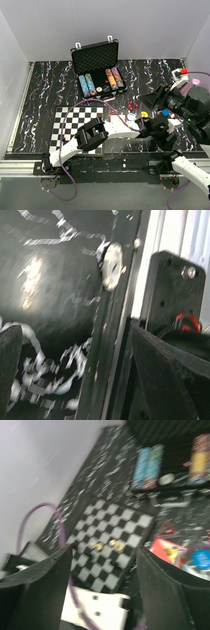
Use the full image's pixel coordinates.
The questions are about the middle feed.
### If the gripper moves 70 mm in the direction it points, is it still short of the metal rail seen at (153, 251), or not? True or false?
True

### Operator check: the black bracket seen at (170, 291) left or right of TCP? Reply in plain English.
Right, I think.

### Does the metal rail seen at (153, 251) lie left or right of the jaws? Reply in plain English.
Right for the metal rail seen at (153, 251).

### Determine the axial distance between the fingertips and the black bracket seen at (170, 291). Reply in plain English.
Roughly 63 mm ahead of the tips.

